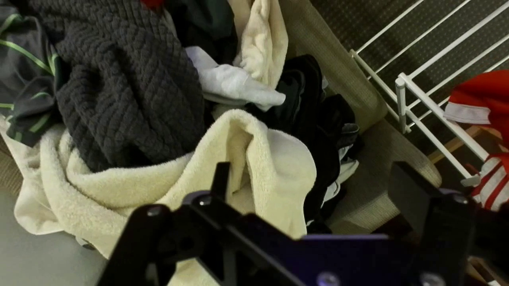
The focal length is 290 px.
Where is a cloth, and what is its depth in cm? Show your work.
Pixel: (129, 98)
Edges: (56, 93), (186, 55)
Size in pixels = sqrt((186 - 56)^2 + (93 - 55)^2) = 135 px
Real size ≈ 19.8 cm
Depth = focal length * real size / size in pixels = 290 * 19.8 / 135 = 42.5 cm
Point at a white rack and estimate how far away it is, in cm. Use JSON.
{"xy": [405, 84], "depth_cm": 61.8}
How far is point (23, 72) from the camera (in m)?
0.466
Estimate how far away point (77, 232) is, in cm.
40.2
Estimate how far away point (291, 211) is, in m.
0.527
